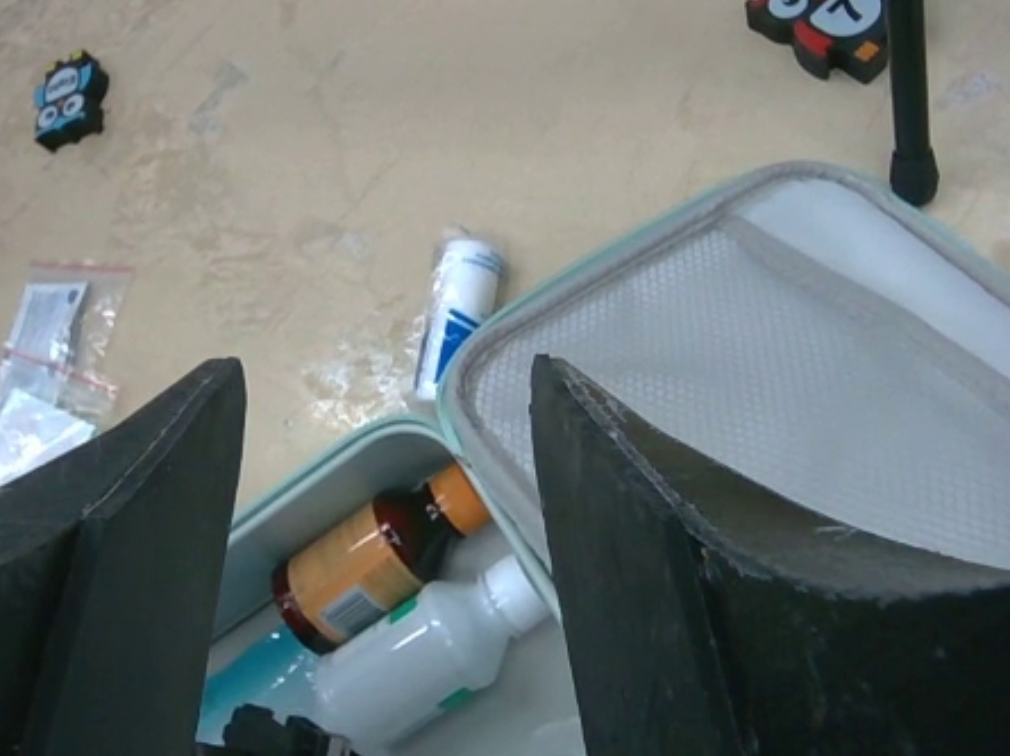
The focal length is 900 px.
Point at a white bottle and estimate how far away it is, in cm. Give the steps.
Location: (441, 643)
Endpoints: (395, 609), (458, 703)
Size in the image = √((458 − 395)² + (703 − 609)²) = 113 px
Physical size ≈ 4.3 cm
Depth = focal length × physical size ÷ size in the image = 900 × 4.3 ÷ 113 = 34.2 cm
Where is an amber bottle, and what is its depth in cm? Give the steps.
Location: (375, 561)
Endpoints: (351, 516), (408, 596)
Size in the image = √((408 − 351)² + (596 − 516)²) = 98 px
Physical size ≈ 4.1 cm
Depth = focal length × physical size ÷ size in the image = 900 × 4.1 ÷ 98 = 37.7 cm
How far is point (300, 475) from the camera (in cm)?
36.7
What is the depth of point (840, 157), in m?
0.409
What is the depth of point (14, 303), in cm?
60.1
